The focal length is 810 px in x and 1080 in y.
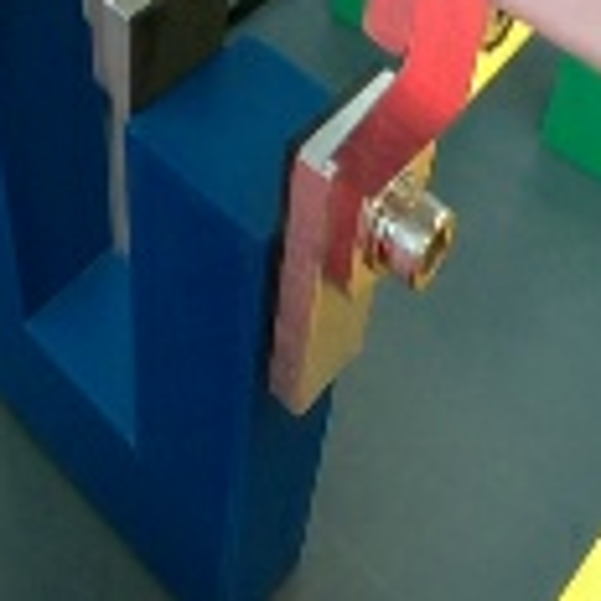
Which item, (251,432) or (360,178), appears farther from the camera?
(251,432)

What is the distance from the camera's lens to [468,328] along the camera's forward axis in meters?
0.26

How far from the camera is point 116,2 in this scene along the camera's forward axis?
13.4 cm

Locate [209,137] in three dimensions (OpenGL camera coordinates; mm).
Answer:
(-16, 20, -140)

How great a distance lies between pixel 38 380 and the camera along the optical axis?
21.0 cm

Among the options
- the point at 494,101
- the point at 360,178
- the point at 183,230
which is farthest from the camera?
the point at 494,101

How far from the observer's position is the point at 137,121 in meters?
0.14

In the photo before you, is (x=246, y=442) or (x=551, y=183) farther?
(x=551, y=183)

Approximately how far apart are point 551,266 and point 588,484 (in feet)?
0.22

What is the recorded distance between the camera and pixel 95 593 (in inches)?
7.74

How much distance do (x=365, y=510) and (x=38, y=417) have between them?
0.09 metres

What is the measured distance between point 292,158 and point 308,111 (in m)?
0.03

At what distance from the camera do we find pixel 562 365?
0.842ft

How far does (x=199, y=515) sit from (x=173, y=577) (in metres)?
0.02

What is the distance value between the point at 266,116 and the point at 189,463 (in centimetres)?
5.9

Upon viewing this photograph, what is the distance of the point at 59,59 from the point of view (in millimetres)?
183

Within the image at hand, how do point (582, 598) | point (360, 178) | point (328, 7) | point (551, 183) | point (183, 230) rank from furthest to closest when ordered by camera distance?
point (328, 7) → point (551, 183) → point (582, 598) → point (183, 230) → point (360, 178)

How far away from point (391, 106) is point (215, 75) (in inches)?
1.82

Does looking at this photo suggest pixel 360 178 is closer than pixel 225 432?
Yes

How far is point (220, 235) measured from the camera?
134 mm

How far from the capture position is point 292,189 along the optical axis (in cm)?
12.4

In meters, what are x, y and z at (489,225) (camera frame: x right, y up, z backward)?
(0.063, 0.018, -0.292)

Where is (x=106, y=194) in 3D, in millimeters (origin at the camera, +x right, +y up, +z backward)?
(-52, 21, -217)
